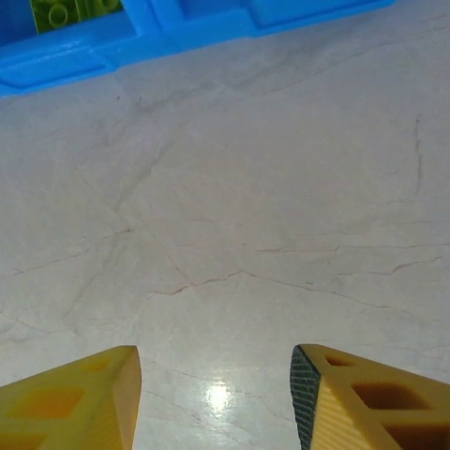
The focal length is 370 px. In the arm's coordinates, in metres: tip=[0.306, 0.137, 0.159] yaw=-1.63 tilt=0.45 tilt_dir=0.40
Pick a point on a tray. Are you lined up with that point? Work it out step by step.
Tray: at (56, 61)
Spot straight below the gripper: (263, 267)
Error right in the image ~ -0.107 m
Error up in the image ~ 0.121 m
Image right, in the arm's axes = (cos(yaw), sin(yaw)) = (cos(-1.63), sin(-1.63)) = (-0.059, -0.998)
Image up, in the arm's axes = (-sin(yaw), cos(yaw)) = (0.998, -0.059)
Move = error right * image right + error up * image up = -0.107 * (-0.059, -0.998) + 0.121 * (0.998, -0.059) = (0.127, 0.100) m
New position = tip + move = (0.306, 0.137) + (0.127, 0.100) = (0.433, 0.237) m
Length of the move = sqrt(0.127**2 + 0.100**2) = 0.162 m
Lined up (within 0.02 m)? 0.162 >= 0.02, so no
